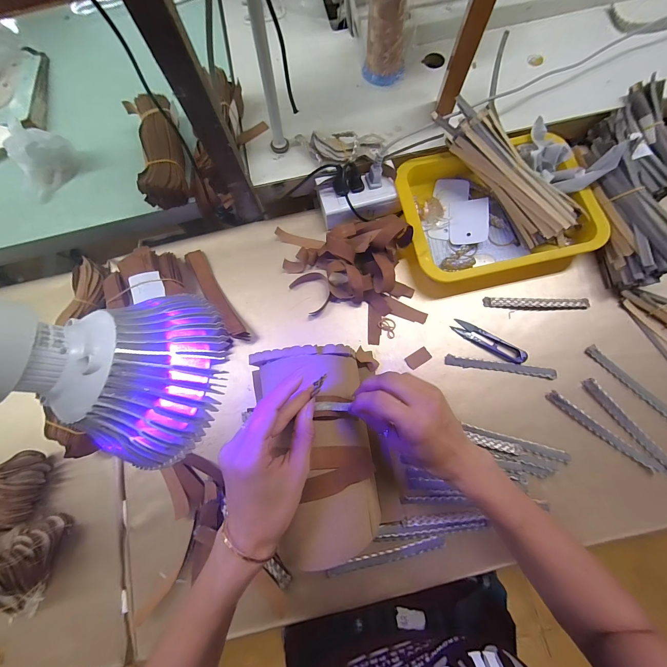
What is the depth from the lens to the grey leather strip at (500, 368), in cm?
39.5
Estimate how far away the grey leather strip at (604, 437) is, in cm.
37.0
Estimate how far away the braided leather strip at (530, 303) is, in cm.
41.4
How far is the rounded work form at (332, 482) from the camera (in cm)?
32.2
